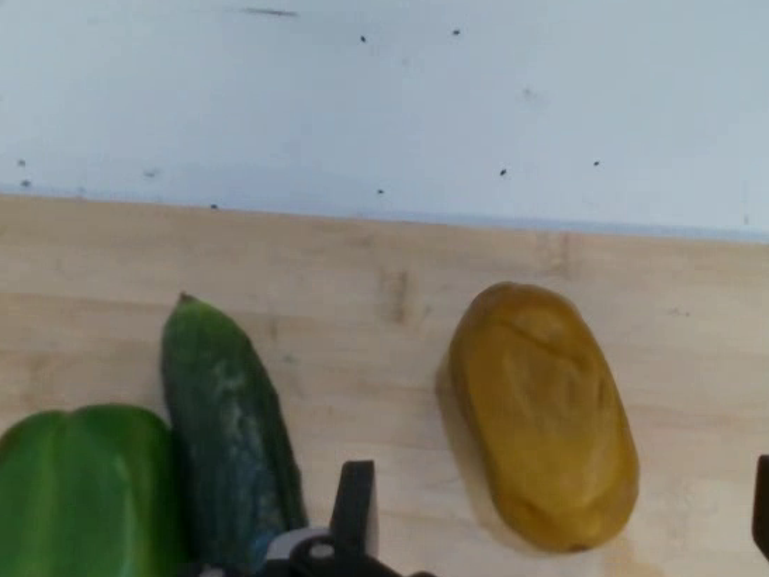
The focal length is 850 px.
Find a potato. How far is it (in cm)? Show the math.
Position in the image: (543, 414)
Edges: (495, 284), (593, 547)
Span in pixels = sqrt((593 - 495)^2 + (547 - 284)^2) = 281 px
Actual span ≈ 9.1 cm
Depth = focal length * actual span / span in pixels = 850 * 9.1 / 281 = 27.5 cm
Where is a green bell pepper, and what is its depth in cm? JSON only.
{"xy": [72, 528], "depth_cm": 25.6}
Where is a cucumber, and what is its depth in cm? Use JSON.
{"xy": [229, 429], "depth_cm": 28.3}
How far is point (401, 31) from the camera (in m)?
0.397
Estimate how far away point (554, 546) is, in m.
0.269
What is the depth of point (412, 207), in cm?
37.1
